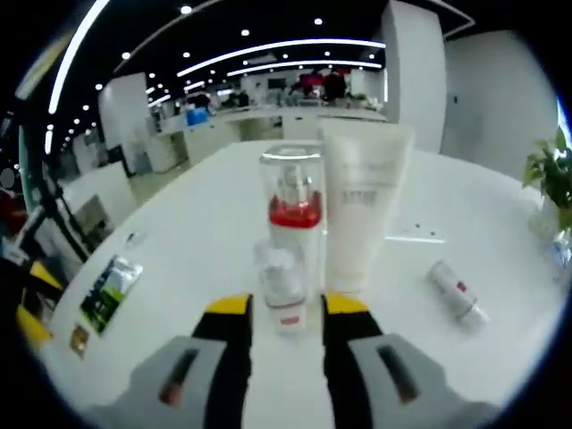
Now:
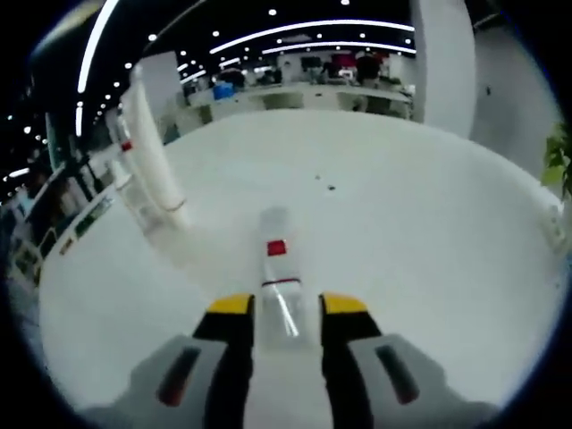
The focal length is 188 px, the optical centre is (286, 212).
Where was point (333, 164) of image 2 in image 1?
[413, 209]
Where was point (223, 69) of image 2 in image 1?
[188, 93]
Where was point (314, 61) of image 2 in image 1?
[280, 82]
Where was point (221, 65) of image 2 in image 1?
[185, 89]
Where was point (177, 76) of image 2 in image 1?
[145, 99]
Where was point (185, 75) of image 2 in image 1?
[150, 100]
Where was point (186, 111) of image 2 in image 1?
[157, 138]
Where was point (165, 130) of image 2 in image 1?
[135, 158]
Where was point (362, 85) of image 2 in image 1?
[334, 105]
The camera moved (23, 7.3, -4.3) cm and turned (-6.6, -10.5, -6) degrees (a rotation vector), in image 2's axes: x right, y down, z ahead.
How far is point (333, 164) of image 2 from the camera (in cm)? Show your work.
Match in image 1: (413, 209)
Lens distortion: too large to triangulate
Estimated depth ~ 30.6 cm
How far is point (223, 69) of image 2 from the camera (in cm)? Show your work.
Match in image 1: (188, 93)
Lens distortion: too large to triangulate
Estimated depth ~ 371.4 cm
